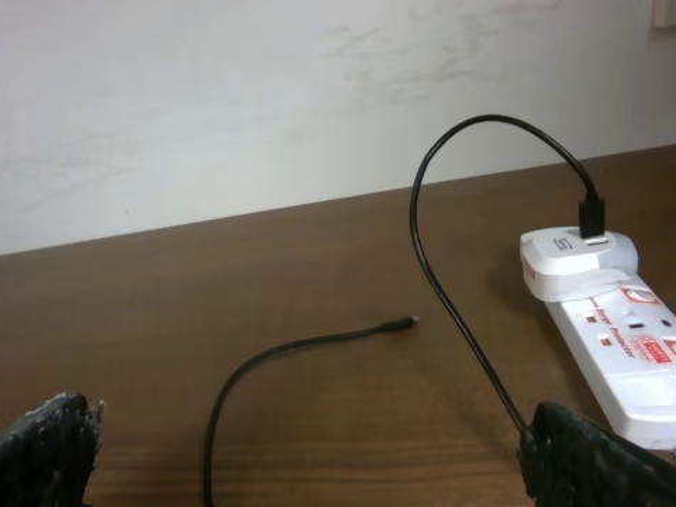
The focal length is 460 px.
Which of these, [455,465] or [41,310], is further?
[41,310]

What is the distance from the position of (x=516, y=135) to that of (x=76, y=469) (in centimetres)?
59.2

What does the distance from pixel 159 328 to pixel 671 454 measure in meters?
0.40

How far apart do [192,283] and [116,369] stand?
131 millimetres

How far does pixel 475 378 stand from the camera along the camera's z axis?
1.038 feet

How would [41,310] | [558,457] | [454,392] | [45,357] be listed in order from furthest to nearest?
1. [41,310]
2. [45,357]
3. [454,392]
4. [558,457]

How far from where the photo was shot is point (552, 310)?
0.34 meters

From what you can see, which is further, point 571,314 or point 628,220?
point 628,220

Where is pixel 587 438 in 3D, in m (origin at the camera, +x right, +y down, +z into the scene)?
(0.042, 0.031, 0.078)

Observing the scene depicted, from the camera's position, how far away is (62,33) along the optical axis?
527 millimetres

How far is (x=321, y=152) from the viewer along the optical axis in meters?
0.59

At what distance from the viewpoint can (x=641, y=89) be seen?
0.55m

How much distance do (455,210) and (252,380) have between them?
30.8 cm

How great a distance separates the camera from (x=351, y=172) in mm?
606

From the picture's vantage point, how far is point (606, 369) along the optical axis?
0.889 feet

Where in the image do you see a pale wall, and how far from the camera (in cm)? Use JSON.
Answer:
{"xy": [220, 97], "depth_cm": 56.1}

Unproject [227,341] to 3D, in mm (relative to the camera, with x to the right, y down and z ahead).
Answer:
(-98, 78, 400)

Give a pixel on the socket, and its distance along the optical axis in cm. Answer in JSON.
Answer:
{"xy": [642, 351], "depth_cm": 27.7}

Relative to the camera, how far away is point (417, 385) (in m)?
0.32
